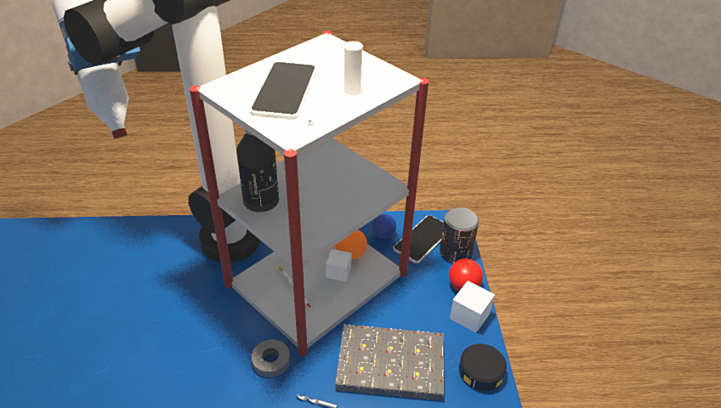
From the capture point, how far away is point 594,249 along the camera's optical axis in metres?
2.64

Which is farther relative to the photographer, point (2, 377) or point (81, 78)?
point (81, 78)

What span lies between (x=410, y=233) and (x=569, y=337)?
4.299 ft

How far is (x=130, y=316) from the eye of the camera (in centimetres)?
125.1

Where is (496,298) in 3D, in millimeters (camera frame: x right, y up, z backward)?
(534, -371, -2427)

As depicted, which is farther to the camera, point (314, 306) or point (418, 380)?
point (314, 306)

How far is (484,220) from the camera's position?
9.059 feet

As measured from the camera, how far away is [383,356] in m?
1.17

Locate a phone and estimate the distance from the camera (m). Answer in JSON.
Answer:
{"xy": [422, 239], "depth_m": 1.426}

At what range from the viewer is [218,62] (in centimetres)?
109.2

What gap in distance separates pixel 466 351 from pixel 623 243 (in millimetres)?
1777

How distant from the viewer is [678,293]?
247.1cm

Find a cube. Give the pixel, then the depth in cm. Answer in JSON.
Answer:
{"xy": [338, 265], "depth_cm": 129.1}

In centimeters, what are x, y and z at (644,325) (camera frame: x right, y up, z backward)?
(107.6, -45.8, -235.0)

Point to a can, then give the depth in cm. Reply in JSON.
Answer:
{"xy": [482, 366], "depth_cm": 114.3}

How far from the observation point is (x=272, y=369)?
114.6cm

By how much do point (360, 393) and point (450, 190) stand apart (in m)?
1.87

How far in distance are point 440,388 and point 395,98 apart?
0.53 metres

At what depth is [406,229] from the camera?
1.25m

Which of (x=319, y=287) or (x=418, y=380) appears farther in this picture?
(x=319, y=287)
